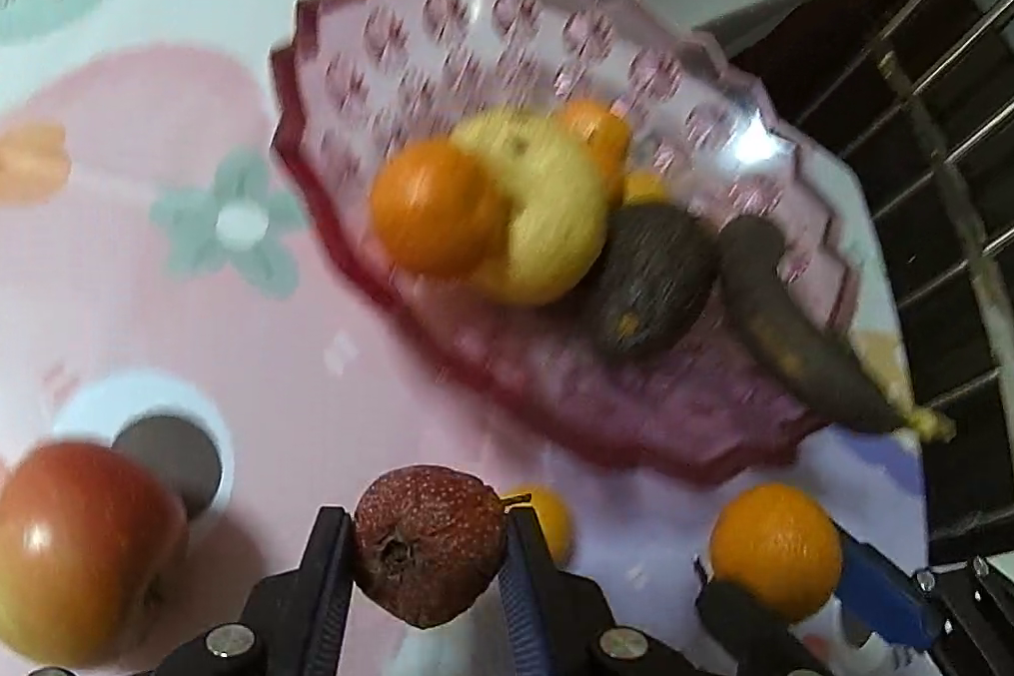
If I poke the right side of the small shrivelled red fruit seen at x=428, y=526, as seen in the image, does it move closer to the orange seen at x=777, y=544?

no

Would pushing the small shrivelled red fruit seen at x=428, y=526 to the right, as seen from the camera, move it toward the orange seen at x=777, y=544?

yes

